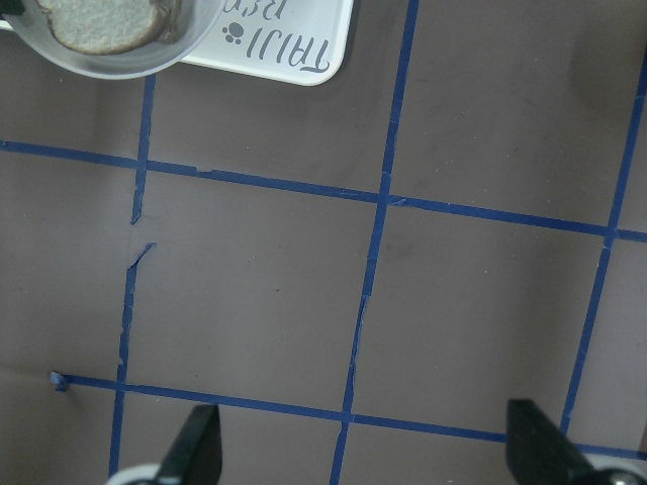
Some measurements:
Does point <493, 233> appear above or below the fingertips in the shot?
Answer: In the shot, point <493, 233> is above the fingertips.
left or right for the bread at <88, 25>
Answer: Left, judging by the image.
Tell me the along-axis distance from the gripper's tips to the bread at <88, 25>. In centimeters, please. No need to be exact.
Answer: 20 centimeters along the approach axis.
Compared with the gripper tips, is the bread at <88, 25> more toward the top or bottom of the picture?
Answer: The bread at <88, 25> is nearer the top of the picture than the gripper tips.
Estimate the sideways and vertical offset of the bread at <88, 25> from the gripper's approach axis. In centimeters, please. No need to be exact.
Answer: You'd move 18 centimeters left and 19 centimeters up.
